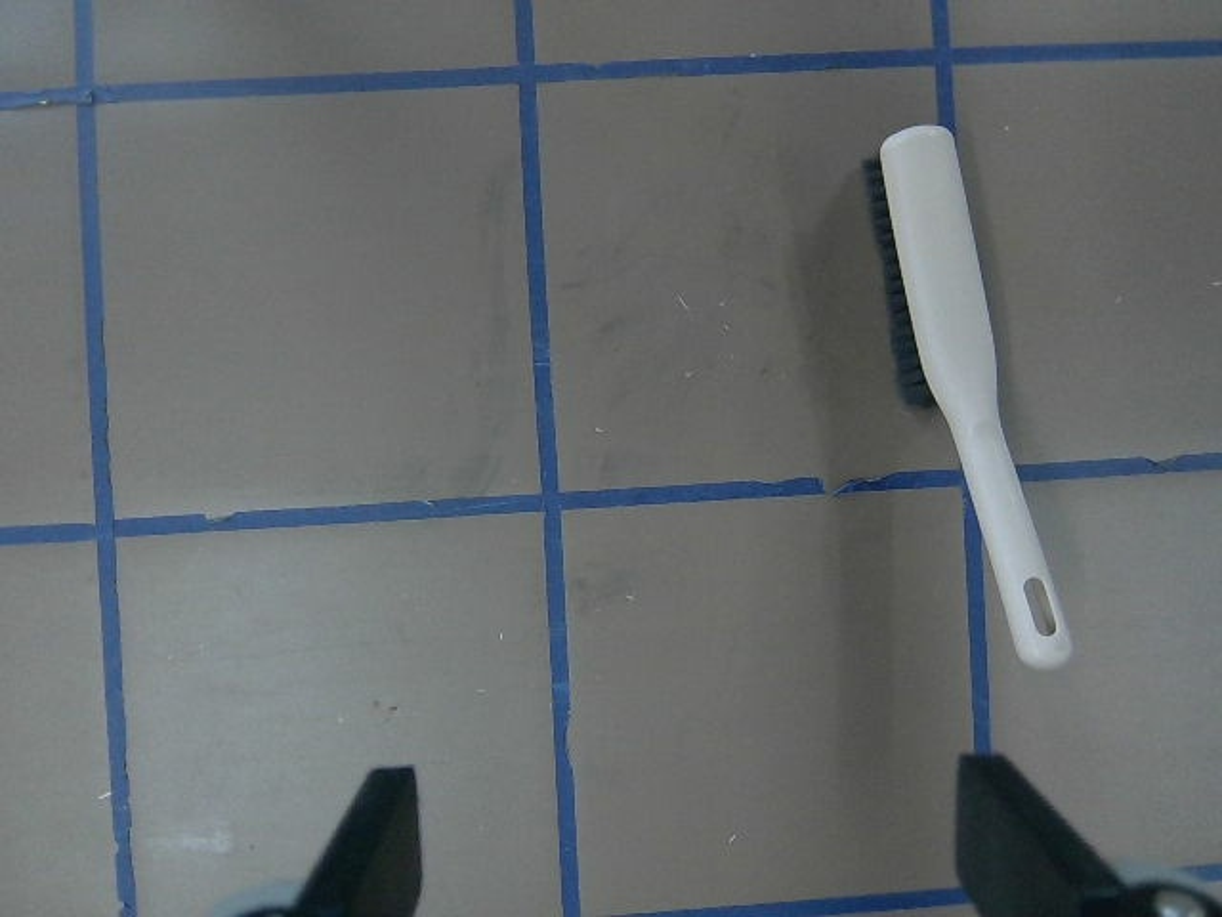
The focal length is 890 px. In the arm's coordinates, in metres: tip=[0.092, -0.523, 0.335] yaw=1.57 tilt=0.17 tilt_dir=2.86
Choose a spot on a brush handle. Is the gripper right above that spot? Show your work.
Brush handle: pixel (1016, 554)
Where the gripper would land: (615, 602)
Error right in the picture ≈ 0.190 m
Error up in the picture ≈ 0.025 m
Picture right, in the arm's axes = (cos(yaw), sin(yaw)) = (cos(1.57), sin(1.57)) = (0.001, 1.000)
Picture up, in the arm's axes = (-sin(yaw), cos(yaw)) = (-1.000, 0.001)
Move = error right × picture right + error up × picture up = 0.190 × (0.001, 1.000) + 0.025 × (-1.000, 0.001) = (-0.025, 0.190) m
Goal = tip + move = (0.092, -0.523) + (-0.025, 0.190) = (0.067, -0.333) m
Length of the move = √((-0.025)² + 0.190²) = 0.192 m
Lined up (within 0.02 m)? 0.192 ≥ 0.02, so no
